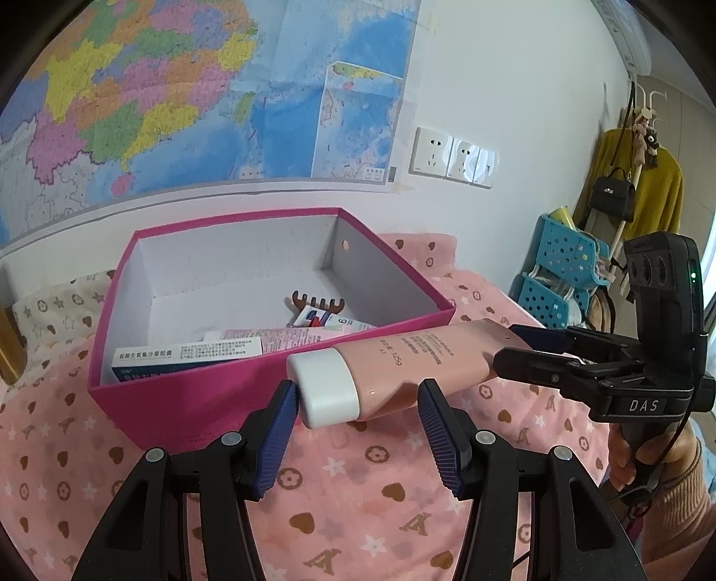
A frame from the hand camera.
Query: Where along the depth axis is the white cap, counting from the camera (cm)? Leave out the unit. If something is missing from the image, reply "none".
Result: 11.2
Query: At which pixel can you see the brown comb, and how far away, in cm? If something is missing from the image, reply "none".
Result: (321, 305), 34.6 centimetres
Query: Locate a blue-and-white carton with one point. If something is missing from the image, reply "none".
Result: (188, 355)
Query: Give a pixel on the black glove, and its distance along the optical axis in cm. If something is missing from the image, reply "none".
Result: none
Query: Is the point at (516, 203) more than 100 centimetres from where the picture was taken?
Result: no
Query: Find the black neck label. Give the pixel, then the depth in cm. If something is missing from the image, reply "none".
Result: none
